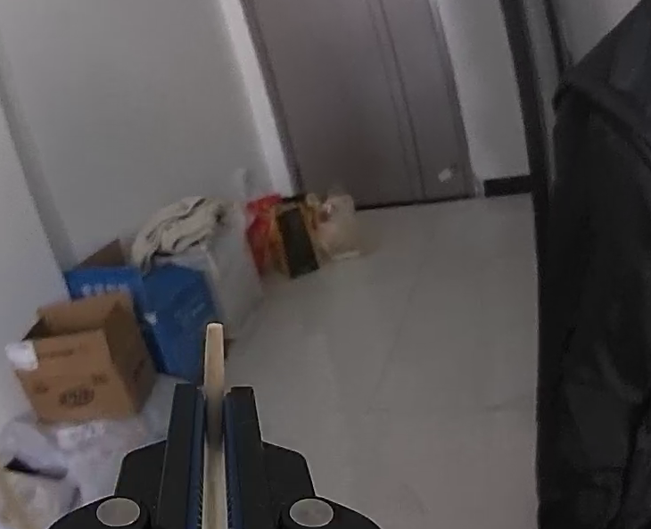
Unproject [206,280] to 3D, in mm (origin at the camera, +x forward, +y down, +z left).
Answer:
(1456, 44, 319)

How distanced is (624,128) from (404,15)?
2.090 m

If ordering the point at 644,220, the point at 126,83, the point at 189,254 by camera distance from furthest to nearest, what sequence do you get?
the point at 126,83, the point at 189,254, the point at 644,220

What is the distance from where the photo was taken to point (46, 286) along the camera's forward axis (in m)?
1.230

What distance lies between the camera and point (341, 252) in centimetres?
203.0

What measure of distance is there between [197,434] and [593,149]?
0.306 meters

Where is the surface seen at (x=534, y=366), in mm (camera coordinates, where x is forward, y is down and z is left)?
(1189, 229, -488)

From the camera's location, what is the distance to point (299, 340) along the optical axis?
1.538 m

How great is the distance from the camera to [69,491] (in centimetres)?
100.6

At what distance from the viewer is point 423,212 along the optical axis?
2319mm

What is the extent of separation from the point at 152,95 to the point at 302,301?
86.1 cm

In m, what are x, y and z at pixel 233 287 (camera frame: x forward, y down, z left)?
(1.575, 0.068, 0.266)

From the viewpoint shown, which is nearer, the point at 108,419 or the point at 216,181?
the point at 108,419

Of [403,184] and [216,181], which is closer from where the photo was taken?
[216,181]

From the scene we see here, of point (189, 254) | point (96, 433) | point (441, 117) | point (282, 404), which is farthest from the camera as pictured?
point (441, 117)

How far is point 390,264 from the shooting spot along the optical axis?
1.901m

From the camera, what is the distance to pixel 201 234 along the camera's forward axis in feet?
4.673

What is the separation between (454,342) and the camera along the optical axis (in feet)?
4.493

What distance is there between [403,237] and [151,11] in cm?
126.4

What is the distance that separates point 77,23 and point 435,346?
4.469 ft

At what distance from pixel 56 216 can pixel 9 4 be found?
60.0 centimetres

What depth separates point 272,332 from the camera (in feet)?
5.299

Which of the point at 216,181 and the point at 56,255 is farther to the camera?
the point at 216,181
